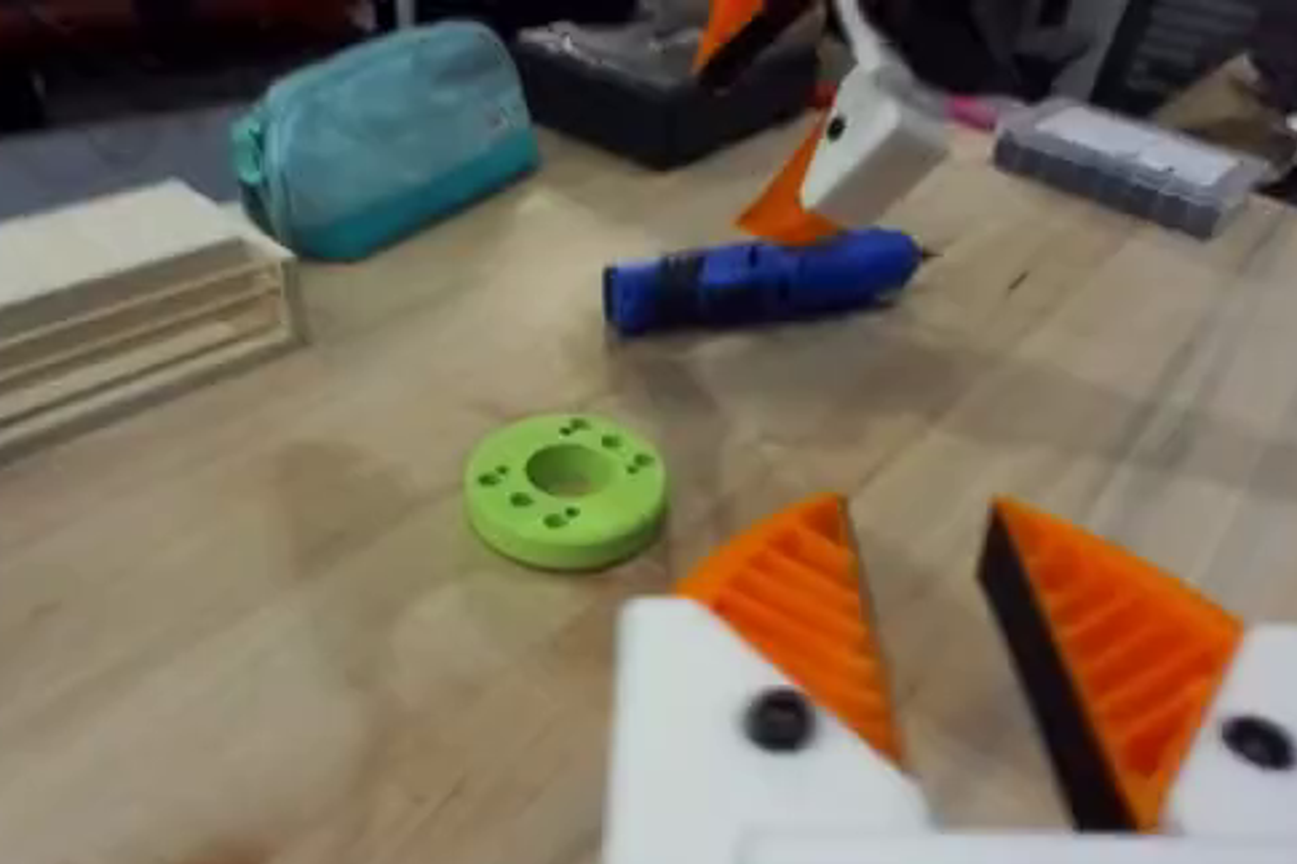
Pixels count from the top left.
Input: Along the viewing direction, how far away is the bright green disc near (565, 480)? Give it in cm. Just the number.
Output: 44.2
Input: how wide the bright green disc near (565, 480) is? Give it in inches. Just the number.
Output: 3.3
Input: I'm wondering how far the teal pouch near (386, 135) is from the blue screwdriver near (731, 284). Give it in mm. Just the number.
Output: 233
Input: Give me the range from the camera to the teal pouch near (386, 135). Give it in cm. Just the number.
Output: 59.2
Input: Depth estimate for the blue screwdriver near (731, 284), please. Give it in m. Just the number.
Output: 0.556
